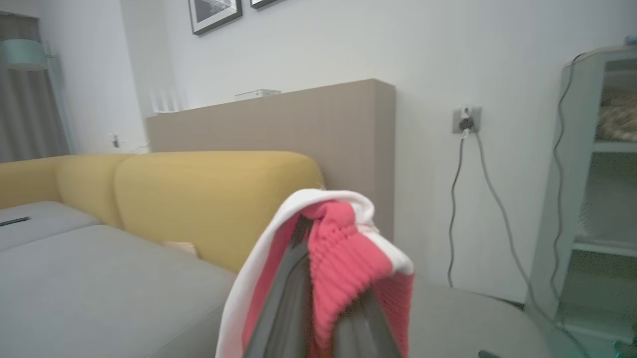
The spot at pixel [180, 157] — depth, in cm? Close to 100.0 cm.
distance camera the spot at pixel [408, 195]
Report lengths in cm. I'd say 107.1 cm.
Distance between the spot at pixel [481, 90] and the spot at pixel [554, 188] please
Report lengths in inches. I'd say 16.2 in.
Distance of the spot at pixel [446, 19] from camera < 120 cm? yes
